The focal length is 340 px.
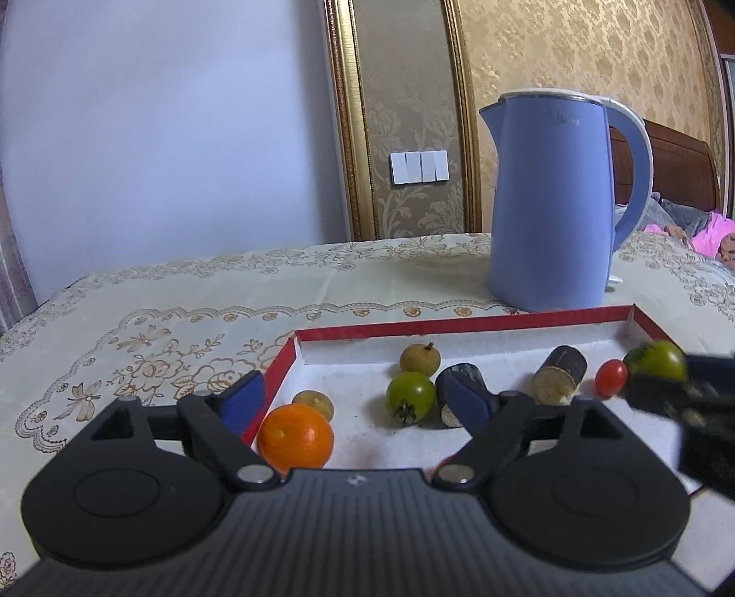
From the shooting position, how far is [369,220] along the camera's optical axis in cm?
93.7

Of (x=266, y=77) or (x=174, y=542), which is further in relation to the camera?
(x=266, y=77)

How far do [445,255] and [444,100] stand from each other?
62.2 cm

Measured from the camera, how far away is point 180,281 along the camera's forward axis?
53.1 centimetres

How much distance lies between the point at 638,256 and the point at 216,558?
0.63 meters

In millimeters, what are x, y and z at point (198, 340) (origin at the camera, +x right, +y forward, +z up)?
(-174, 347, -52)

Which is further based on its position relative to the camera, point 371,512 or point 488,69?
point 488,69

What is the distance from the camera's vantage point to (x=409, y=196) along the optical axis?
0.94m

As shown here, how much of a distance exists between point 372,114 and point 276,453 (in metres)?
0.88

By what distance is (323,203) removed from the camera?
3.261ft

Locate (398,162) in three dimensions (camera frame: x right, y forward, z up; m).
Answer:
(0.116, 0.897, 0.360)

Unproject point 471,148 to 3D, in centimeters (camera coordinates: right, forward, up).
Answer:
(34.1, 91.5, 42.7)

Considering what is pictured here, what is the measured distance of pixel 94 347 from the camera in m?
0.35

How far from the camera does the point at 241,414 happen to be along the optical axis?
120 millimetres

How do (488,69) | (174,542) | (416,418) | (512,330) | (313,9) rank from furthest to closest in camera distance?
(488,69), (313,9), (512,330), (416,418), (174,542)

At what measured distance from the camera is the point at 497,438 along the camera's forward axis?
0.07 m

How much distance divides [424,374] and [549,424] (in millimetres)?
158

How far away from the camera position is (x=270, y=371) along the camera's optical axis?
0.23m

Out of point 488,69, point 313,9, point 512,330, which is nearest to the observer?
point 512,330

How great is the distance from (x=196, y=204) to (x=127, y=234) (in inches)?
10.30

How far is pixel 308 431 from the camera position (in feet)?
0.58

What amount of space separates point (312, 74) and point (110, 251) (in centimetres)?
83.9

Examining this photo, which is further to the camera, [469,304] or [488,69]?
[488,69]
